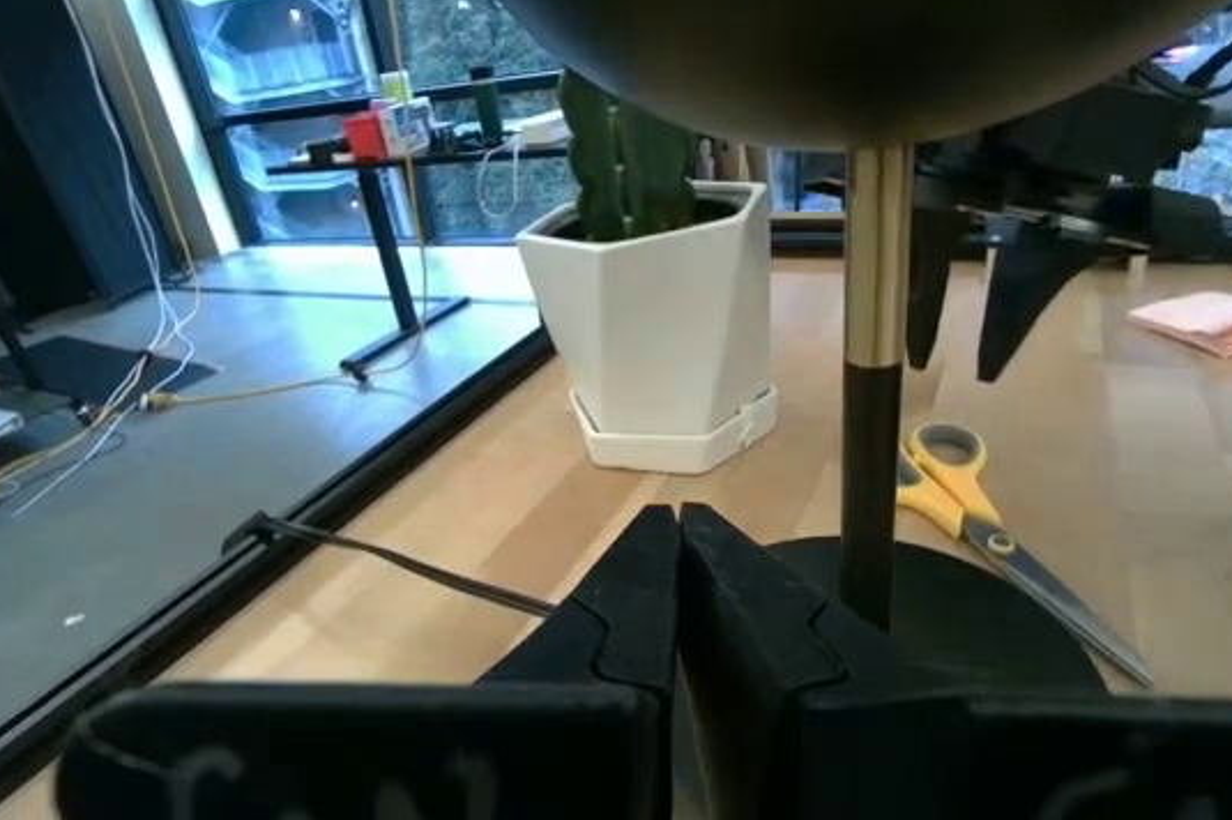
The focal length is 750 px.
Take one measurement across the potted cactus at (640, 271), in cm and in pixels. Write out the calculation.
Actual span: about 13.0 cm
Opposite edges: (529, 276), (768, 267)
Span in pixels = sqrt((768 - 529)^2 + (276 - 267)^2) = 239 px
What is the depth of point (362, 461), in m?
0.455
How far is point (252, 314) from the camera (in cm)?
377.2
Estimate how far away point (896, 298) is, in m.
0.186
